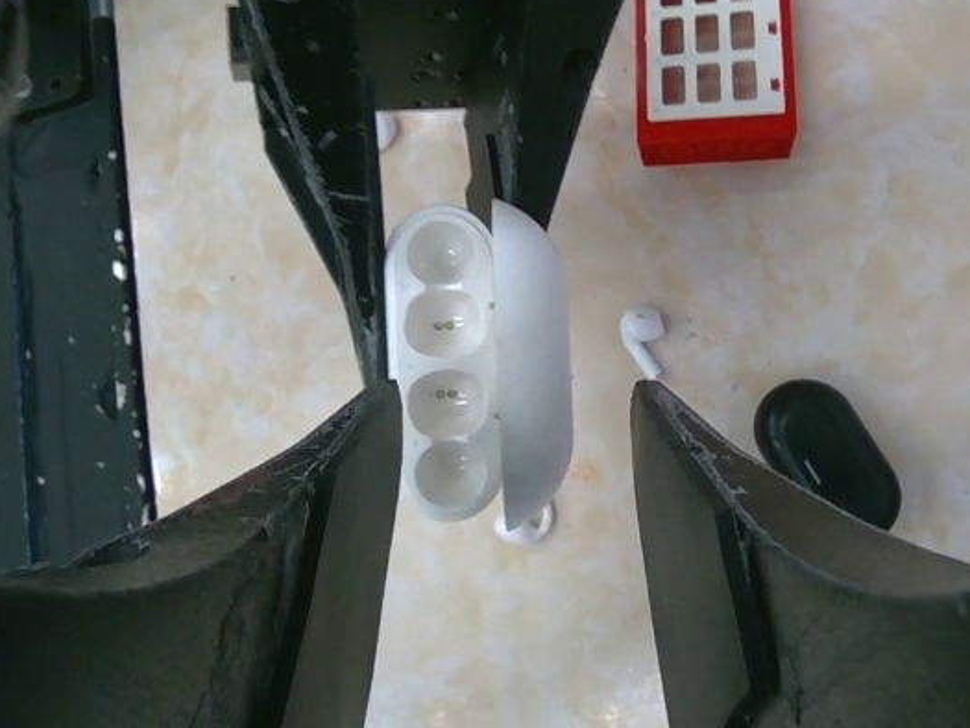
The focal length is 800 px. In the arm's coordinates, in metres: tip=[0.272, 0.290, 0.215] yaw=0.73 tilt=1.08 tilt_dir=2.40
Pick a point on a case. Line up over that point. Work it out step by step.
Case: pixel (536, 368)
Going straight down, the gripper lands at: (520, 401)
Gap right in the picture ~ 0.003 m
Gap up in the picture ~ 0.007 m
Picture right, in the arm's axes = (cos(yaw), sin(yaw)) = (cos(0.73), sin(0.73)) = (0.745, 0.667)
Picture up, in the arm's axes = (-sin(yaw), cos(yaw)) = (-0.667, 0.745)
Move = gap right * picture right + gap up * picture up = 0.003 * (0.745, 0.667) + 0.007 * (-0.667, 0.745) = (-0.002, 0.007) m
Goal = tip + move = (0.272, 0.290) + (-0.002, 0.007) = (0.270, 0.297) m
Distance to move = sqrt((-0.002)**2 + 0.007**2) = 0.007 m
Already lined up (within 0.02 m)? 0.007 < 0.02, so yes
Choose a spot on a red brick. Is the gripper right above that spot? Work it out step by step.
Red brick: pixel (715, 36)
Going straight down, the gripper lands at: (520, 401)
Gap right in the picture ~ 0.049 m
Gap up in the picture ~ 0.160 m
Picture right, in the arm's axes = (cos(yaw), sin(yaw)) = (cos(0.73), sin(0.73)) = (0.745, 0.667)
Picture up, in the arm's axes = (-sin(yaw), cos(yaw)) = (-0.667, 0.745)
Move = gap right * picture right + gap up * picture up = 0.049 * (0.745, 0.667) + 0.160 * (-0.667, 0.745) = (-0.070, 0.152) m
Goal = tip + move = (0.272, 0.290) + (-0.070, 0.152) = (0.202, 0.442) m
Distance to move = sqrt((-0.070)**2 + 0.152**2) = 0.167 m
Lined up (within 0.02 m)? 0.167 >= 0.02, so no
